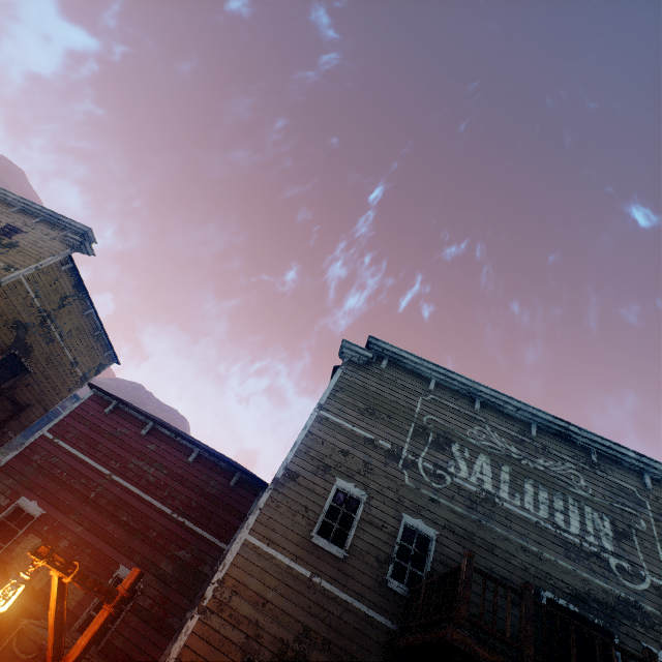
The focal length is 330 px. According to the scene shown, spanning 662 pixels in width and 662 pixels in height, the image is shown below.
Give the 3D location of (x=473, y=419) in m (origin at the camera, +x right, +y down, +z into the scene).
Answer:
(4.96, 3.09, 11.55)

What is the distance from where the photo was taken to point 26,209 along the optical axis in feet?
57.2

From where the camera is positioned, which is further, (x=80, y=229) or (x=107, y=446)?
(x=80, y=229)

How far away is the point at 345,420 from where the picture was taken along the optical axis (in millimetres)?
10727

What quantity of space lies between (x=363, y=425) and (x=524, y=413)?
600 centimetres

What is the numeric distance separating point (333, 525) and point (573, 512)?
714 centimetres

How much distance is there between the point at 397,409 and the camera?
11.4m

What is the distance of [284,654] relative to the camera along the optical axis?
6.73m

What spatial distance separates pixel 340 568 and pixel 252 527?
7.66 ft

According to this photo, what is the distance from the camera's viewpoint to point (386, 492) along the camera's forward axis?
9.30 metres

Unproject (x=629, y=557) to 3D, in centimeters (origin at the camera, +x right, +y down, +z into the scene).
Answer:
(824, 624, 914)

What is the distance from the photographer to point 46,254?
50.4ft

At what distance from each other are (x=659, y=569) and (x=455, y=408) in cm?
651

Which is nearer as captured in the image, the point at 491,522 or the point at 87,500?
the point at 491,522

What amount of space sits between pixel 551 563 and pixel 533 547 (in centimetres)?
51

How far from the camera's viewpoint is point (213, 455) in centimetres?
1191

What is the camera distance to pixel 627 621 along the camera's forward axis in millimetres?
8070

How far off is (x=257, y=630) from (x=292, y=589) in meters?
0.97

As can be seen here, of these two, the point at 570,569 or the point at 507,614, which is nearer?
the point at 507,614

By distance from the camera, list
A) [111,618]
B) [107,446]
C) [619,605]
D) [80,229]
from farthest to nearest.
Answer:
[80,229] → [107,446] → [619,605] → [111,618]

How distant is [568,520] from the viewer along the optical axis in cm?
957

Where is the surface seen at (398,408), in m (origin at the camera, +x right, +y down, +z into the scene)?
(2.33, 2.65, 11.38)

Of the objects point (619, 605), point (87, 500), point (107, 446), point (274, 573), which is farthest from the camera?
point (107, 446)
